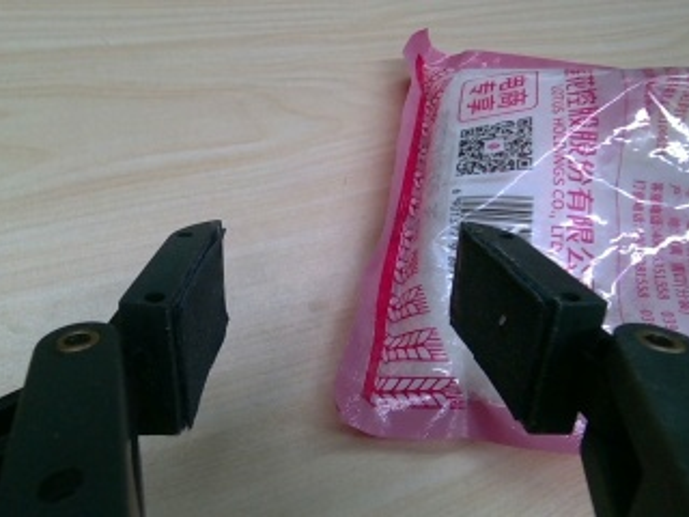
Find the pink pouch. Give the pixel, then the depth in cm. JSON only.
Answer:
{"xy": [597, 227], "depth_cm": 13.3}

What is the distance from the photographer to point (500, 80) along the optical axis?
16.2cm

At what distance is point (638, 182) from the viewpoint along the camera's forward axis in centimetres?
13.9

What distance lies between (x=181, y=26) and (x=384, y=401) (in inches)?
6.78

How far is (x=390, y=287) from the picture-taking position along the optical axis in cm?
13.7

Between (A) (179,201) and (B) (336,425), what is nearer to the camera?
(B) (336,425)

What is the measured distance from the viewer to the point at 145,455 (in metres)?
0.111

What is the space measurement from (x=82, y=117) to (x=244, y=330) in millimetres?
98

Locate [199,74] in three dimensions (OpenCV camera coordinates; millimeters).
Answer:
(-58, -73, 181)

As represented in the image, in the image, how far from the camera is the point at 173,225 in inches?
5.70

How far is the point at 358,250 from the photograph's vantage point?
156 millimetres

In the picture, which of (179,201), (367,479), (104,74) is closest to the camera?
(367,479)

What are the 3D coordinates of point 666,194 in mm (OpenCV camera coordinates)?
(91, -18, 138)

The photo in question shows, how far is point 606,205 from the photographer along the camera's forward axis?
0.136m

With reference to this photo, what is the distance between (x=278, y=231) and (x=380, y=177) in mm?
46

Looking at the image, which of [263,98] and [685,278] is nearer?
[685,278]

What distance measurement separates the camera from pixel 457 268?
104 millimetres

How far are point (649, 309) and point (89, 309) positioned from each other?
152 millimetres
